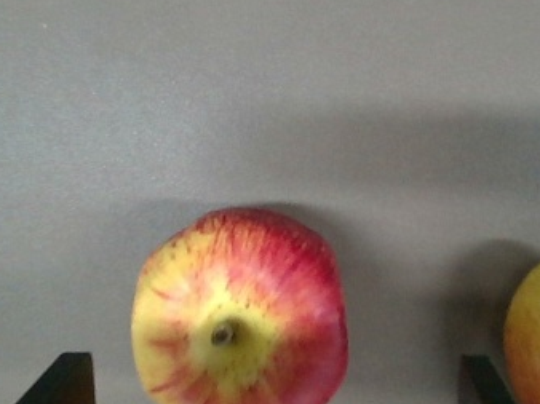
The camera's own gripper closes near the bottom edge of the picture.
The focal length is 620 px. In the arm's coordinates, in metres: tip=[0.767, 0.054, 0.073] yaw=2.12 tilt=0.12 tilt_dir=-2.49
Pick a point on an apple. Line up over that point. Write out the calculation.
Apple: at (240, 340)
Going straight down, the gripper lands at: (280, 371)
Gap right in the image ≈ -0.012 m
Gap up in the image ≈ 0.010 m
Image right, in the arm's axes = (cos(yaw), sin(yaw)) = (cos(2.12), sin(2.12)) = (-0.522, 0.853)
Image up, in the arm's axes = (-sin(yaw), cos(yaw)) = (-0.853, -0.522)
Move = gap right * image right + gap up * image up = -0.012 * (-0.522, 0.853) + 0.010 * (-0.853, -0.522) = (-0.002, -0.015) m
Target = tip + move = (0.767, 0.054) + (-0.002, -0.015) = (0.765, 0.039) m
Length of the move = sqrt((-0.002)^2 + (-0.015)^2) = 0.015 m
Already lined up (within 0.02 m)? 0.015 < 0.02, so yes
